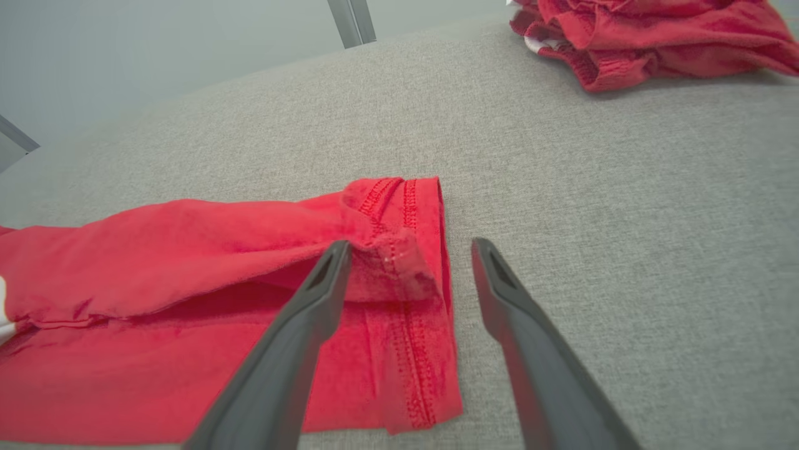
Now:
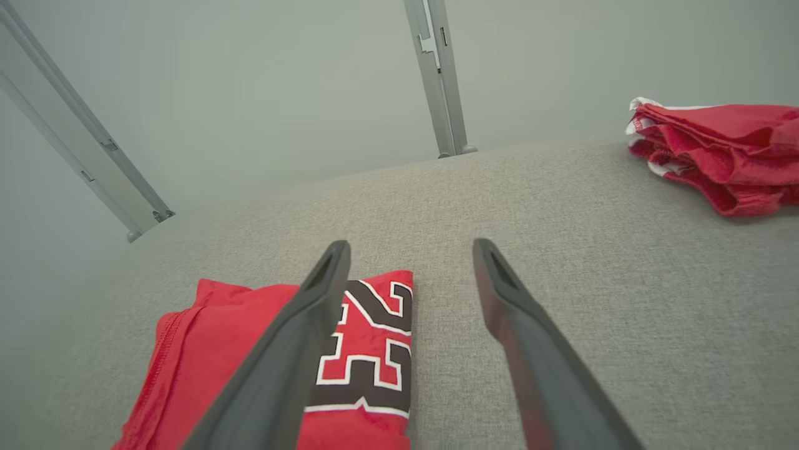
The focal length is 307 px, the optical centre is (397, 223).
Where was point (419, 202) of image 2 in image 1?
[283, 103]
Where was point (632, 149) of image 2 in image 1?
[513, 24]
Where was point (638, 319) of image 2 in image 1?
[475, 206]
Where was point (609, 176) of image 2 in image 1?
[487, 58]
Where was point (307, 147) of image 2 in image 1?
[186, 53]
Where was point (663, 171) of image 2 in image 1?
[538, 46]
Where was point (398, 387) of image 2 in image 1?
moved
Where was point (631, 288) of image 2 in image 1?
[476, 175]
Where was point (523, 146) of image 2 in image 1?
[411, 32]
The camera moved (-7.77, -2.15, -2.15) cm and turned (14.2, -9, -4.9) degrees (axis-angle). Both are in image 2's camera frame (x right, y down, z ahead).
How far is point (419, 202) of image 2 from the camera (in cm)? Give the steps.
Match in image 1: (283, 103)
Lens distortion: small
Without the rotation = (283, 103) rotated by (-14.2, 9, 4.9) degrees = (347, 181)
Parallax in x = 347 − 419 = -72 px
Pixels from centre = 347 − 397 = -50 px
Depth = (focal length × move right − pixels from centre × move ahead) ÷ parallax = (307 × (-7.77) − (-50) × (-2.15)) ÷ (-72) = (-2385.39 − 107.5) ÷ (-72) = -2492.89 ÷ (-72) = 34.6 cm
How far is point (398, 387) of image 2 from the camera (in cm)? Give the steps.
Match in image 1: it moved, so can't triangulate
Depth by eye ≈ 16.9 cm
